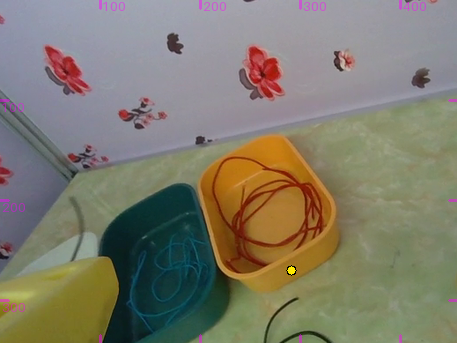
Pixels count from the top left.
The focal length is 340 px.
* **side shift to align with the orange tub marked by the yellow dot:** 1.1 cm right
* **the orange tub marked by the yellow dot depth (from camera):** 41.0 cm
